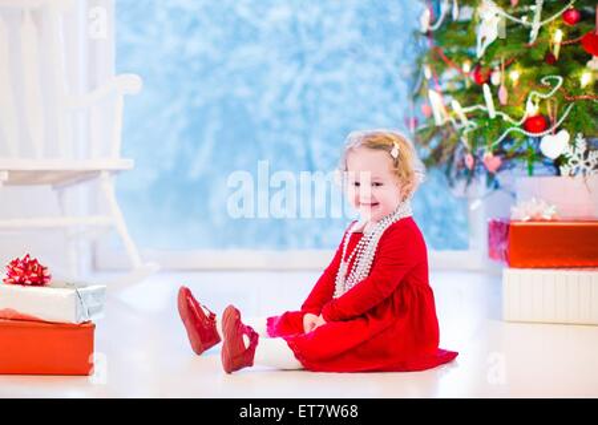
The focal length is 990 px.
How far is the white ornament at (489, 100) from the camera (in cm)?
269.3
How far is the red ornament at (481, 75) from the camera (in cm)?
277.0
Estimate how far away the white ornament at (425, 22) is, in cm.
316.4
